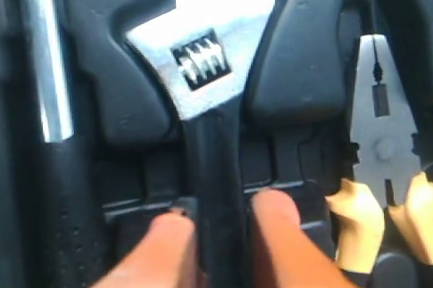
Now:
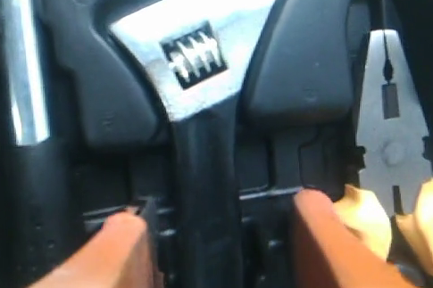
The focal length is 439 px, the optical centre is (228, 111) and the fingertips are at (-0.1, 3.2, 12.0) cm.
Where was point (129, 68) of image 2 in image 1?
[144, 71]
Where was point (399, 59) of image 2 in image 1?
[388, 61]
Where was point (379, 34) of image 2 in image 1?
[369, 39]
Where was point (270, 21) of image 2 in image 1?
[269, 28]
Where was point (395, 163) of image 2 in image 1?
[386, 158]
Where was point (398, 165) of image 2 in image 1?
[390, 160]
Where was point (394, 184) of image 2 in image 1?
[386, 177]
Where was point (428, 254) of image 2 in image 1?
[418, 242]
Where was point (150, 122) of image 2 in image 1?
[163, 121]
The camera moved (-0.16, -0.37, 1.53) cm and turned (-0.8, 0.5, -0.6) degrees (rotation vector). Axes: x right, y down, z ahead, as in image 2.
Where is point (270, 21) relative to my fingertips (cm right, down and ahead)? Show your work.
In image 1: (269, 28)
Lens distortion: small
Without the rotation = (269, 28) rotated by (0.8, -0.5, 0.6) degrees = (266, 22)
Parallax in x = 266 - 270 = -4 px, too small to triangulate
Depth by eye ≈ 11.7 cm
Right of the camera = (x - centre x) × depth / focal length = (270 - 228) × 11.7 / 439 = 1.1 cm
Down from the camera = (y - centre y) × depth / focal length = (21 - 111) × 11.7 / 439 = -2.4 cm
Offset = (right, down, depth) - fingertips = (1.1, -2.4, 11.7) - (-0.1, 3.2, 12.0) = (1.2, -5.6, -0.3) cm
Between the fingers? no
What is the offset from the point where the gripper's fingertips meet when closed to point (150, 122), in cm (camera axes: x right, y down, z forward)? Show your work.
In image 1: (163, 121)
Lens distortion: small
Without the rotation = (163, 121) rotated by (0.8, -0.5, 0.6) degrees = (159, 114)
Parallax in x = 159 - 150 = 9 px, too small to triangulate
Depth by eye ≈ 11.5 cm
Right of the camera = (x - centre x) × depth / focal length = (150 - 228) × 11.5 / 439 = -2.0 cm
Down from the camera = (y - centre y) × depth / focal length = (122 - 111) × 11.5 / 439 = 0.3 cm
Offset = (right, down, depth) - fingertips = (-2.0, 0.3, 11.5) - (-0.1, 3.2, 12.0) = (-1.9, -2.9, -0.5) cm
Between the fingers? no
